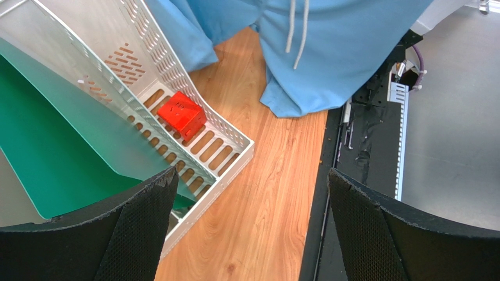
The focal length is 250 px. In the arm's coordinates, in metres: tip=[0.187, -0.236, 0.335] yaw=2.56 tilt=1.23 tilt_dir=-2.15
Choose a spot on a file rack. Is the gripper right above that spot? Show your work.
File rack: pixel (147, 88)
Going straight down, the gripper lands at: (251, 217)
Offset right in the picture: about -0.217 m
Offset up in the picture: about 0.248 m
Picture right, in the arm's axes = (cos(yaw), sin(yaw)) = (cos(2.56), sin(2.56)) = (-0.836, 0.549)
Picture up, in the arm's axes = (-sin(yaw), cos(yaw)) = (-0.549, -0.836)
Move = offset right * picture right + offset up * picture up = -0.217 * (-0.836, 0.549) + 0.248 * (-0.549, -0.836) = (0.045, -0.326) m
New position = tip + move = (0.187, -0.236) + (0.045, -0.326) = (0.232, -0.562) m
Length of the move = sqrt(0.045^2 + (-0.326)^2) = 0.329 m
Lined up (within 0.02 m)? 0.329 >= 0.02, so no
